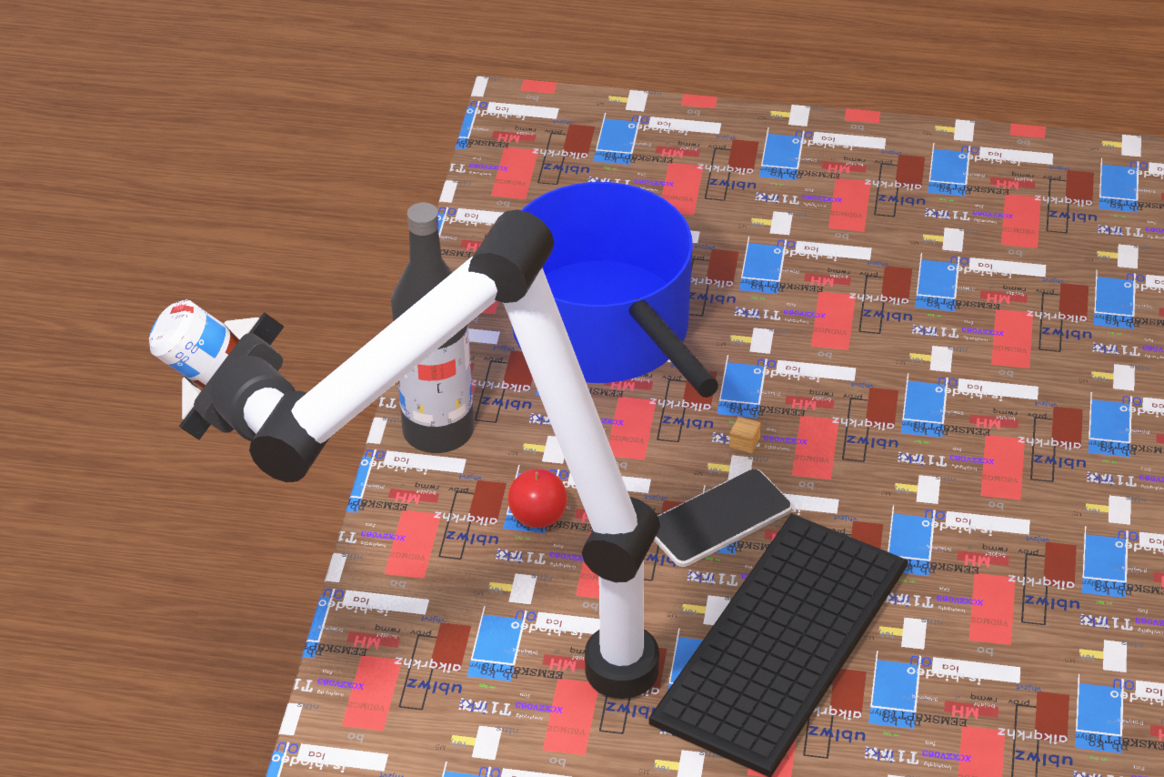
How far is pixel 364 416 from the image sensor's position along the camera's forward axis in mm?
4015

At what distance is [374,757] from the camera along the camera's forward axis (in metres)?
2.604

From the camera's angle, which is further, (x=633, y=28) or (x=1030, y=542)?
(x=633, y=28)

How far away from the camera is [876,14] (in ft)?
15.349

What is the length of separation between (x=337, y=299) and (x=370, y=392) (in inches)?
72.80

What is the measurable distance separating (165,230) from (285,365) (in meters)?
0.371

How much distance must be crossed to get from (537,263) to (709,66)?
7.577 ft

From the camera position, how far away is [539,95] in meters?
3.304

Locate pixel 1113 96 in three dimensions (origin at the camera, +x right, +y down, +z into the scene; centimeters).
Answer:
(87.0, -47.7, 451.2)

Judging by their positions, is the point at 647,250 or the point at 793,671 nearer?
the point at 793,671

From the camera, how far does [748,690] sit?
2.633 m

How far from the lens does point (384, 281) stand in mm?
4220

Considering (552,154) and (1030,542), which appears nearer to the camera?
(1030,542)

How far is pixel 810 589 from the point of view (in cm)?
272.6

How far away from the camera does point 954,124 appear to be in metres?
3.255

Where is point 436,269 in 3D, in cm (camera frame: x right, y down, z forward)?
(-14.5, -11.8, 273.6)

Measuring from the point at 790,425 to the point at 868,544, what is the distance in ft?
0.639
